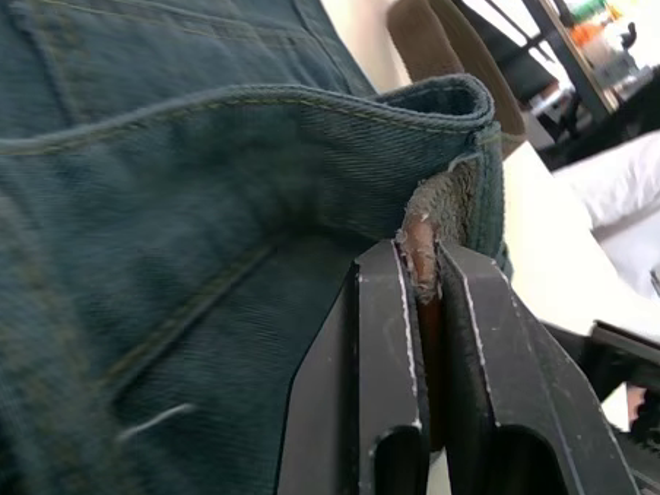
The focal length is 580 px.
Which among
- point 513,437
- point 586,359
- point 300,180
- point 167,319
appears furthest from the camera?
point 586,359

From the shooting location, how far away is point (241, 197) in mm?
137

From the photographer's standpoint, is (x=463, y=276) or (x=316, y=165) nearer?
(x=463, y=276)

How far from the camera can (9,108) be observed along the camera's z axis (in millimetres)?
119

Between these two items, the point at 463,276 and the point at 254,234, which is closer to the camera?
the point at 463,276

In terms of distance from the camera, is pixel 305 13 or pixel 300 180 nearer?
pixel 300 180

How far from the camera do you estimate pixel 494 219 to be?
0.128 meters

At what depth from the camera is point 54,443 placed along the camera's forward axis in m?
0.077

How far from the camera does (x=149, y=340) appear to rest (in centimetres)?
10.2

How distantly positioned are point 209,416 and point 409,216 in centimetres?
4.9

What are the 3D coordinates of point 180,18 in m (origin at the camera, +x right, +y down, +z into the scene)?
(-0.048, -0.074, 0.186)

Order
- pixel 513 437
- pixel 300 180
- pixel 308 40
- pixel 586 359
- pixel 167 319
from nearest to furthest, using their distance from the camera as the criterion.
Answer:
1. pixel 513 437
2. pixel 167 319
3. pixel 300 180
4. pixel 586 359
5. pixel 308 40

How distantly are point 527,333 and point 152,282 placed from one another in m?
0.069

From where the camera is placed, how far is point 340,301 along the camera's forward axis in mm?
78

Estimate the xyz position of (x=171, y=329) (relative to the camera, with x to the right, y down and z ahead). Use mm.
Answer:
(-28, 15, 107)

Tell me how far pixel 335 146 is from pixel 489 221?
0.128 feet

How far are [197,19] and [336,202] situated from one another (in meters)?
0.101

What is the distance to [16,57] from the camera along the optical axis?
129 millimetres

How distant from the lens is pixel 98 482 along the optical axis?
0.080 metres

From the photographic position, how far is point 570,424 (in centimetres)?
6.0

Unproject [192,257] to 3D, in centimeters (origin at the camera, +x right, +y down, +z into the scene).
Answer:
(-2.8, 0.2, 12.0)
